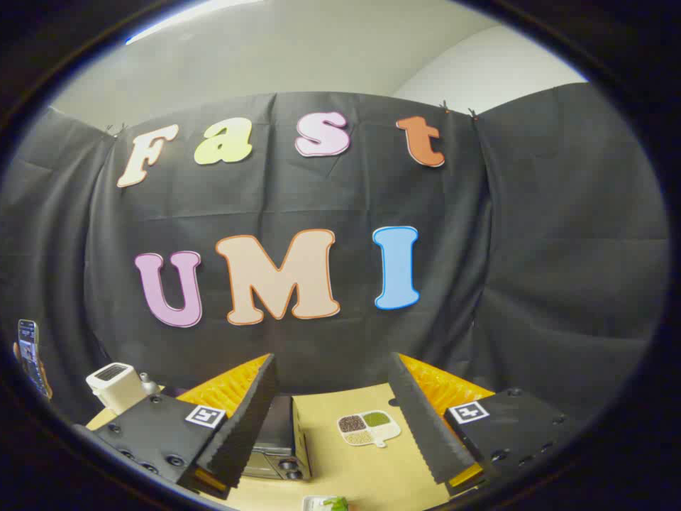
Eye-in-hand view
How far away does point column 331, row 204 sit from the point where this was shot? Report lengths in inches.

29.0

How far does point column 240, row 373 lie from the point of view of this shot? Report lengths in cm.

10.5

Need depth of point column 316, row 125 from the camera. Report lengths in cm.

74.1

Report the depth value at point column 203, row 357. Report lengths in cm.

64.7

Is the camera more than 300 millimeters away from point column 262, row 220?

Yes.

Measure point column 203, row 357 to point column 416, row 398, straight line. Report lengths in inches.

33.0

